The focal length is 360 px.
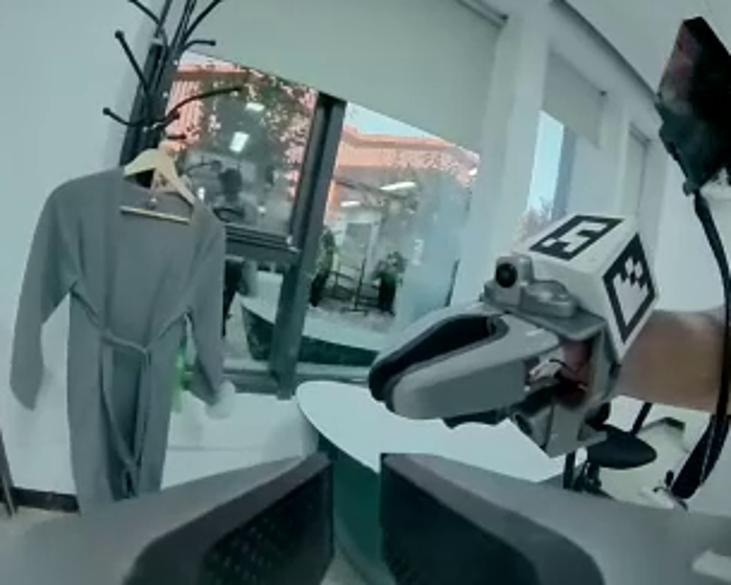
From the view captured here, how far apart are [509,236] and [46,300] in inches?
68.37

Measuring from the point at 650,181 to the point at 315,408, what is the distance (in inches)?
117.47

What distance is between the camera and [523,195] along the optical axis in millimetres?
1662

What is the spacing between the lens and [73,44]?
801 mm

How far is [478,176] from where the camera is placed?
1.732 meters

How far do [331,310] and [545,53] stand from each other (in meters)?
1.766

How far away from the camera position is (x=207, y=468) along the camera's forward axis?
1.235 meters

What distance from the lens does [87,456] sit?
708 mm

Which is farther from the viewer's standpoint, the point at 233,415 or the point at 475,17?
the point at 475,17

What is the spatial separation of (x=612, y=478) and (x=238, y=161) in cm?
272.2

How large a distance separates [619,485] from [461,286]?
1.639m

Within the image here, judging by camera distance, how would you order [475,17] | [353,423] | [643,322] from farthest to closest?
[475,17] > [353,423] > [643,322]

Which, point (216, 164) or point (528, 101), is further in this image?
point (528, 101)

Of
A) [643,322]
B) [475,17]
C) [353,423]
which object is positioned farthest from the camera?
[475,17]

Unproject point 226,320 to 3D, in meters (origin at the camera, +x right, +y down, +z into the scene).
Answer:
(-0.632, 0.127, 1.583)

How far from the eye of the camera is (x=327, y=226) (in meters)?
1.577

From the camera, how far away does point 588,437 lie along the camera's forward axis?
22.1cm

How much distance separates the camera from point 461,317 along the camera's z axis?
0.231 metres

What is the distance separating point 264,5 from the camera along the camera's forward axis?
1.164 metres

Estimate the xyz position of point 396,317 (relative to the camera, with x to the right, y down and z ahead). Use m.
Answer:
(0.162, 0.132, 1.875)

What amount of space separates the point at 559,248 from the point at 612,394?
11.0 centimetres

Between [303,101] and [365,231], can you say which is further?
[365,231]

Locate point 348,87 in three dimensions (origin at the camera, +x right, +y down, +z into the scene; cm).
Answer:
(-6.7, -85.4, 138.2)
